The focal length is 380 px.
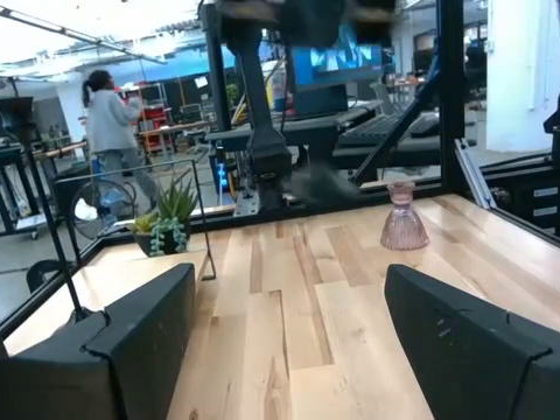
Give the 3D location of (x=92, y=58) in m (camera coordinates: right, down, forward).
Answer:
(-1.794, -1.447, 3.519)

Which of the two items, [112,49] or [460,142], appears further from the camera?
[112,49]

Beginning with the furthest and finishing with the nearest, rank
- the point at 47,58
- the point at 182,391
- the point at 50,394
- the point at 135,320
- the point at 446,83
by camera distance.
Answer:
the point at 47,58 → the point at 446,83 → the point at 182,391 → the point at 135,320 → the point at 50,394

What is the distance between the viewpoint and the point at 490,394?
6.8cm

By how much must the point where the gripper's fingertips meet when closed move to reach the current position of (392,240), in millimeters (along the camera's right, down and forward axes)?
(155, 23, 434)

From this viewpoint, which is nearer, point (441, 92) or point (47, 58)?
point (441, 92)

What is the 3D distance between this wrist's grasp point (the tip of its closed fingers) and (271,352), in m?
0.290

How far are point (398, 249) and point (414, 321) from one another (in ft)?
1.524

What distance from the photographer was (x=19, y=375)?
3.8 centimetres

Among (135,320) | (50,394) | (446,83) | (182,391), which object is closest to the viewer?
(50,394)

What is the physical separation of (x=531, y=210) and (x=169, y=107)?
3.443 metres

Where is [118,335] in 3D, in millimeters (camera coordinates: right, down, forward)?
(-28, 22, 63)

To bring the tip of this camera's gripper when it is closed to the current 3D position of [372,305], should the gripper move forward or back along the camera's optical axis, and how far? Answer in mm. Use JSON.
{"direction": "forward", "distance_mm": 316}

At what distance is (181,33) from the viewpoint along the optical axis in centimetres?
355.7

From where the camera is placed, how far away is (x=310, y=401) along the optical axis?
0.310 metres

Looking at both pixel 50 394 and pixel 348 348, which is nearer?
pixel 50 394

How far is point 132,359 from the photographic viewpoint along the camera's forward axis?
0.065 m

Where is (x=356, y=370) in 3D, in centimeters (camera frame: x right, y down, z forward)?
(6.7, 14.2, 33.5)

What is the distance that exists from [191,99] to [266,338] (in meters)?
3.574

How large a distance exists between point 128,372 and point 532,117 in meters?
3.807

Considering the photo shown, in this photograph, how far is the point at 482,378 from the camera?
2.76 inches

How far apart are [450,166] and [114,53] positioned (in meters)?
3.670

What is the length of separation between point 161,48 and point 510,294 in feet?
12.539

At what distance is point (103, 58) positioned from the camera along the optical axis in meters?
3.534

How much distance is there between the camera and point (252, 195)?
761 mm

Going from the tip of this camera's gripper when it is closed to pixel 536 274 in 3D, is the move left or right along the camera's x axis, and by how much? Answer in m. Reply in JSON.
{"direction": "right", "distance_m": 0.282}

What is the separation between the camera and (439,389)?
0.084 meters
